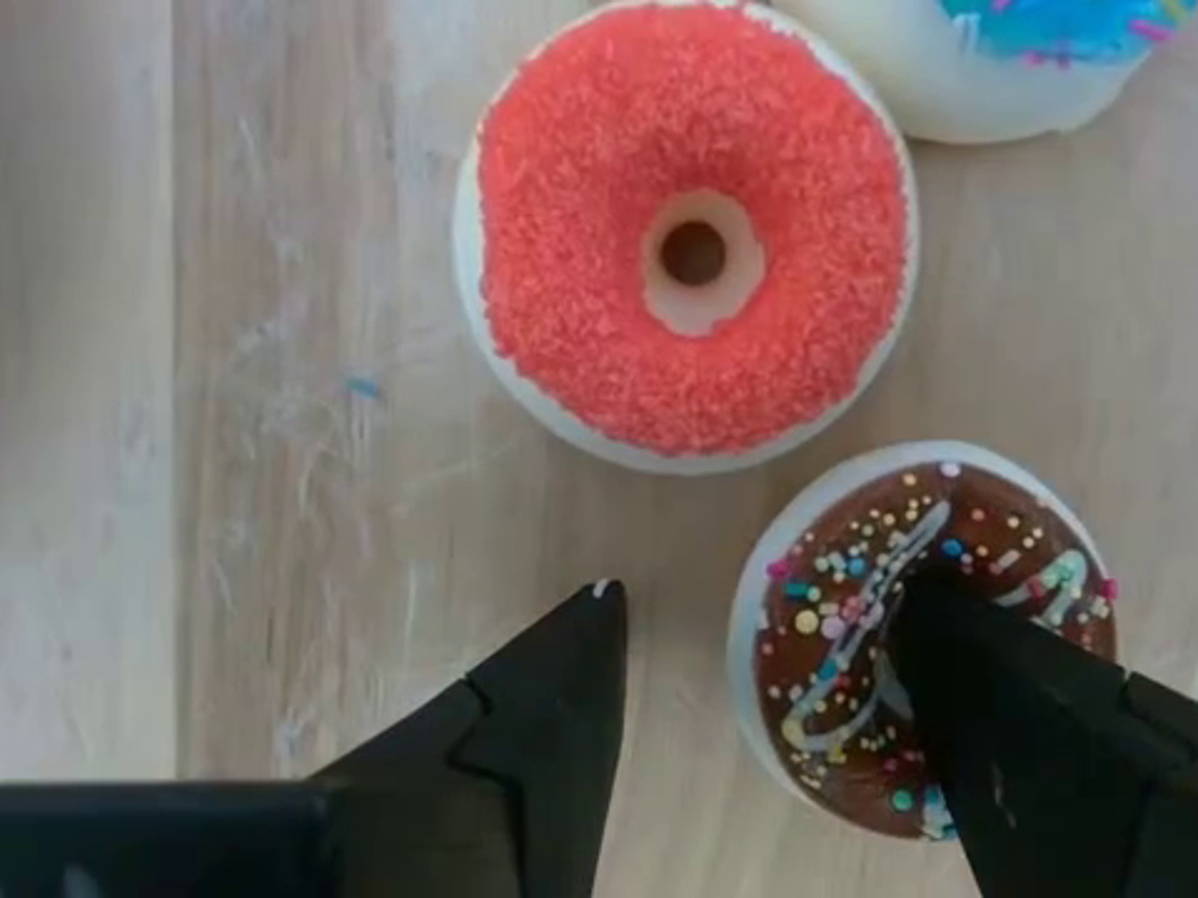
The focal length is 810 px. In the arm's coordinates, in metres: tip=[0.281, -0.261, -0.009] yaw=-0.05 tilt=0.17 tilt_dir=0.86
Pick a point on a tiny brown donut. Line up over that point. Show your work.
Tiny brown donut: at (837, 644)
Going straight down, the gripper lands at: (757, 597)
Offset right in the image ≈ 0.005 m
Offset up in the image ≈ 0.002 m
Image right, in the arm's axes = (cos(yaw), sin(yaw)) = (cos(-0.05), sin(-0.05)) = (0.999, -0.050)
Image up, in the arm's axes = (-sin(yaw), cos(yaw)) = (0.050, 0.999)
Move = offset right × image right + offset up × image up = 0.005 × (0.999, -0.050) + 0.002 × (0.050, 0.999) = (0.005, 0.002) m
Target = tip + move = (0.281, -0.261) + (0.005, 0.002) = (0.286, -0.259) m
Distance to move = √(0.005² + 0.002²) = 0.005 m
Lined up to begin with (within 0.02 m)? 0.005 < 0.02, so yes
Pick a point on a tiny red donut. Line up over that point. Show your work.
Tiny red donut: at (690, 230)
Going straight down, the gripper lands at: (757, 597)
Offset right in the image ≈ -0.011 m
Offset up in the image ≈ 0.046 m
Image right, in the arm's axes = (cos(yaw), sin(yaw)) = (cos(-0.05), sin(-0.05)) = (0.999, -0.050)
Image up, in the arm's axes = (-sin(yaw), cos(yaw)) = (0.050, 0.999)
Move = offset right × image right + offset up × image up = -0.011 × (0.999, -0.050) + 0.046 × (0.050, 0.999) = (-0.009, 0.047) m
Target = tip + move = (0.281, -0.261) + (-0.009, 0.047) = (0.272, -0.214) m
Distance to move = √((-0.009)² + 0.047²) = 0.048 m
Lined up to begin with (within 0.02 m)? 0.048 ≥ 0.02, so no
